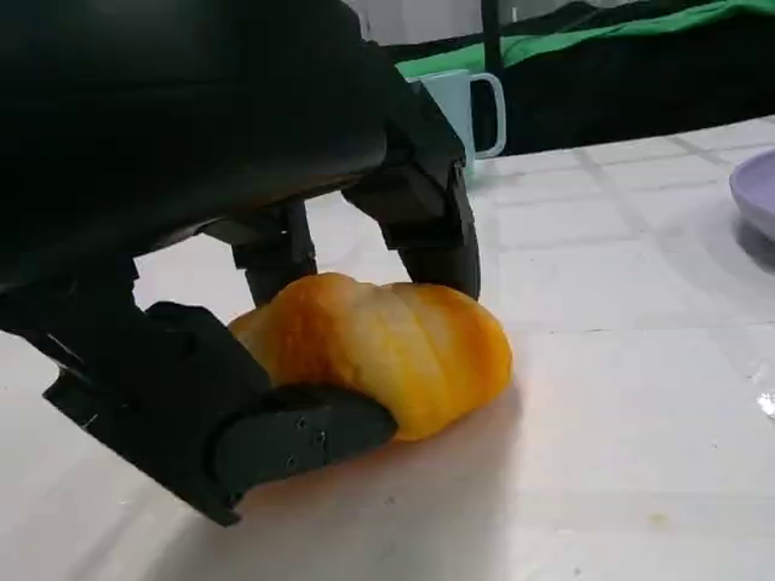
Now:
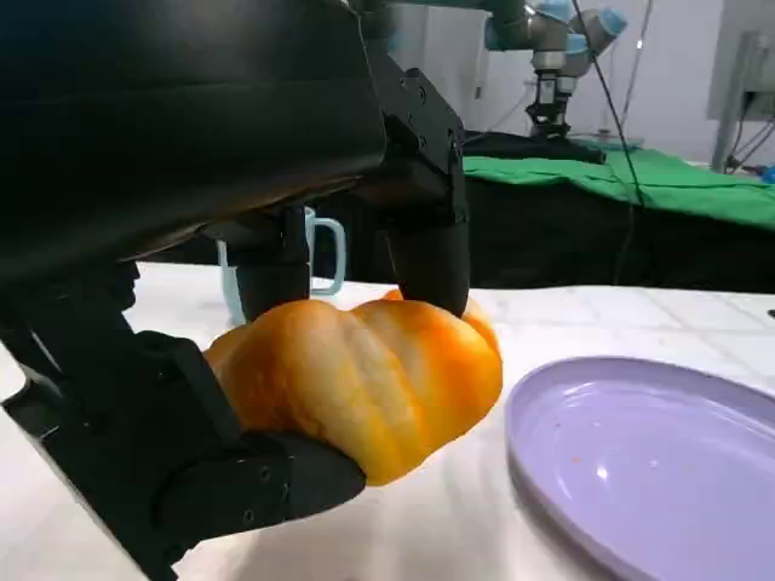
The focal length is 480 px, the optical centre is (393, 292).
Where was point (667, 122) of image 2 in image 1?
out of view
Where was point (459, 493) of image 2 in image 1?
[702, 277]
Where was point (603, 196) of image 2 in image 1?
out of view
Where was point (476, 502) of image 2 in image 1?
[725, 282]
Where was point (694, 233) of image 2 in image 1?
out of view
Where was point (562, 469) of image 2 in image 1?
out of view
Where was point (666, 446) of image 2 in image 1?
out of view
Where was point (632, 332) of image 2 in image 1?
out of view
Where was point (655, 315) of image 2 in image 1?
out of view
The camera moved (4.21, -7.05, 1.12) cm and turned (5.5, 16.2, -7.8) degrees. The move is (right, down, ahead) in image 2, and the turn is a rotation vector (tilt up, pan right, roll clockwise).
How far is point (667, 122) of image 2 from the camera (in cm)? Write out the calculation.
In image 1: out of view, so can't triangulate
Estimated depth ≈ 194.3 cm
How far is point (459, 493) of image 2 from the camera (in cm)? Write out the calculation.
In image 1: (702, 277)
Lens distortion: small
Without the rotation = (702, 277) rotated by (-5.5, -16.2, 7.8) degrees = (534, 351)
Disparity in y = 351 − 493 = -142 px
Pixels from centre = 351 − 292 = 59 px
Depth = (focal length × move down − pixels from centre × move ahead) / disparity = (480 × (-7.05) − 59 × 1.12) / (-142) = (-3384 − 66.08) / (-142) = -3450.08 / (-142) = 24.3 cm
